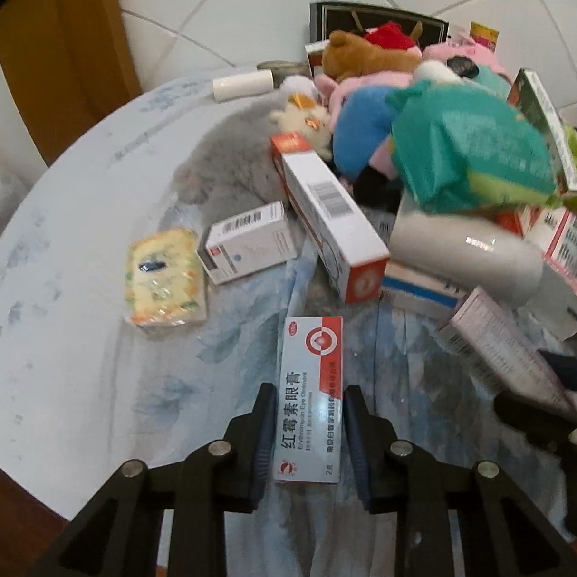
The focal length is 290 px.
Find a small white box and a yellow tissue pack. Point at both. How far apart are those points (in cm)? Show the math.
Small white box: at (249, 242), depth: about 18.0 cm
Yellow tissue pack: at (166, 278), depth: about 18.8 cm
Gap in the image plane: about 6.6 cm
Depth gap = 18.8 - 18.0 = 0.8 cm
Straight-line distance = sqrt(gap in the image plane^2 + depth gap^2) = sqrt(6.6^2 + 0.8^2) = 6.6 cm
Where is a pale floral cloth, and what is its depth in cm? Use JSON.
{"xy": [71, 330], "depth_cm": 19.4}
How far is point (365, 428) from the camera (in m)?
0.087
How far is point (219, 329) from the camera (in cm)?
18.8
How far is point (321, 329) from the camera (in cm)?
12.6
